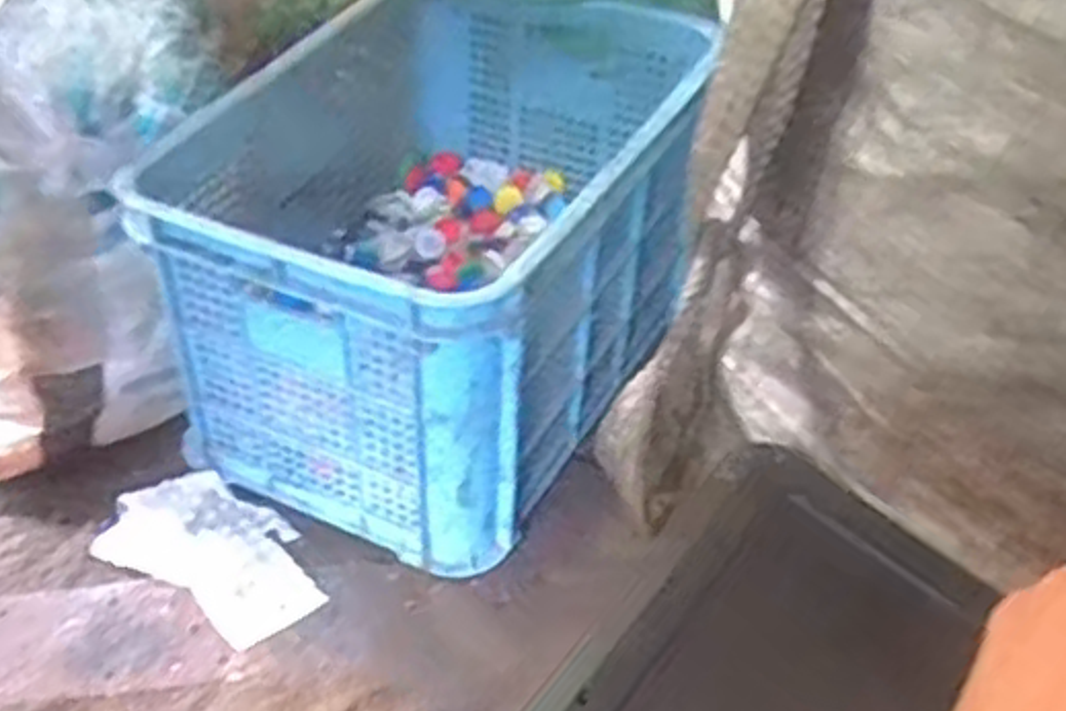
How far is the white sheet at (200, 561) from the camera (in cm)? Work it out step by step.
Opposite edges: (123, 493), (309, 616)
True span: about 19.7 cm
Apparent span = sqrt((309 - 123)^2 + (616 - 493)^2) = 223 px
Focal length: about 1160 px
Depth = focal length * true span / apparent span = 1160 * 19.7 / 223 = 102.5 cm
